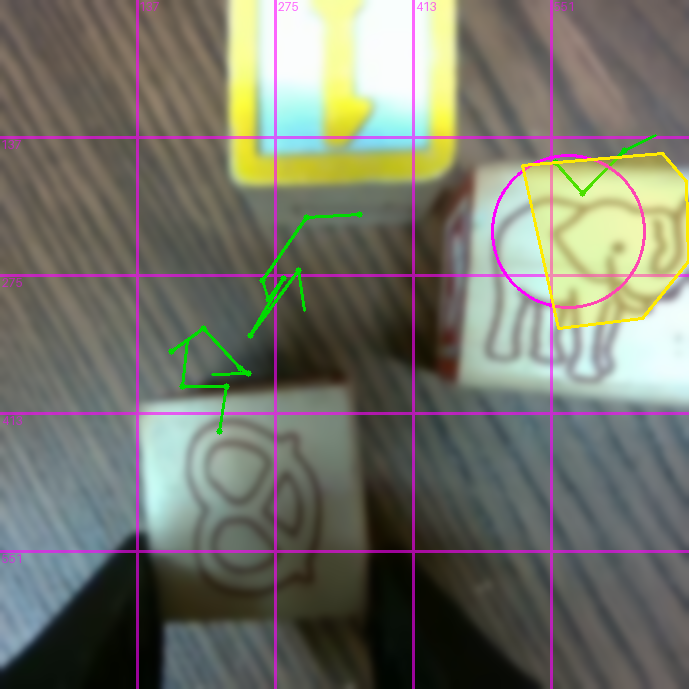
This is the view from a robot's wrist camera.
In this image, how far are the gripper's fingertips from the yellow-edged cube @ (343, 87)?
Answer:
The straight-line distance between the gripper tips and the yellow-edged cube @ (343, 87) is 7.0 cm.
